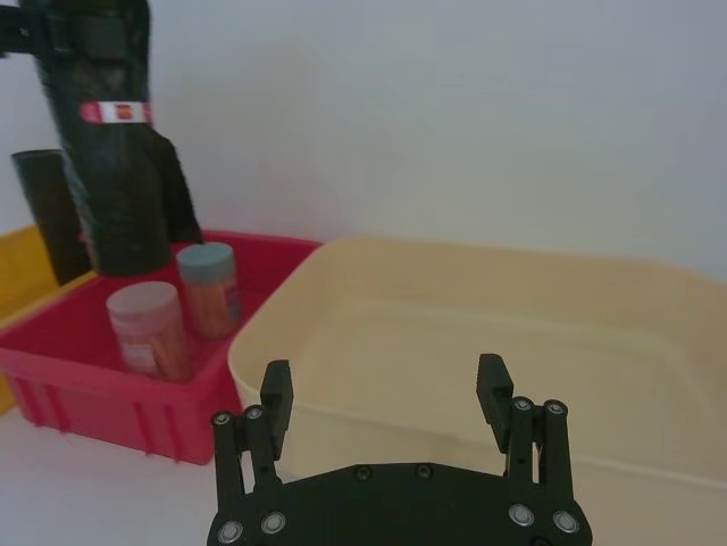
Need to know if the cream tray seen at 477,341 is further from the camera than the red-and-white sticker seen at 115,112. Yes
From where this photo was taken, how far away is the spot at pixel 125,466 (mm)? That's 302 millimeters.
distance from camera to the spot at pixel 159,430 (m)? It's roughly 0.29 meters from the lens.
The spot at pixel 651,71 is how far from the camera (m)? That's 0.35 meters.
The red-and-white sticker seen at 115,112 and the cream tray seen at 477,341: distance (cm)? Close to 34 centimeters.
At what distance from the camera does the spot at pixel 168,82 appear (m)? Its depth is about 0.45 meters.
